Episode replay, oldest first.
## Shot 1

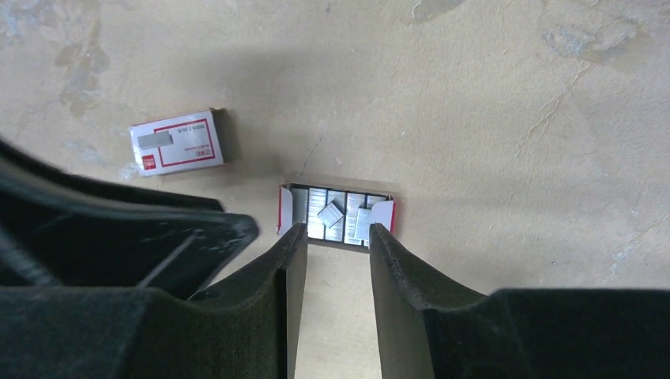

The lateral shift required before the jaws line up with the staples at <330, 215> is 0.5 cm left.
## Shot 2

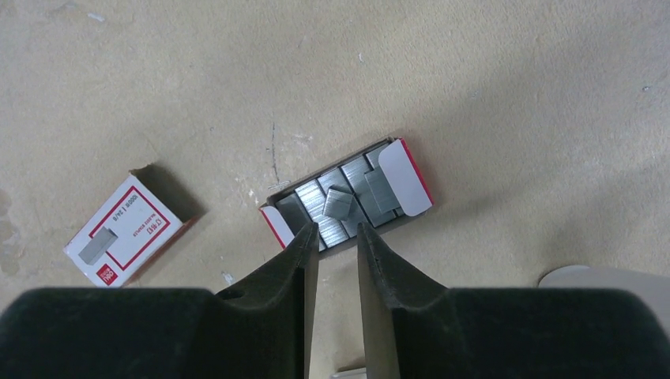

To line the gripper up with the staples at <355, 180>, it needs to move 0.8 cm right.
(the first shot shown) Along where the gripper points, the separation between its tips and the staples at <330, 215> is 4.9 cm.
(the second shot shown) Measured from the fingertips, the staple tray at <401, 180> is 3.6 cm away.
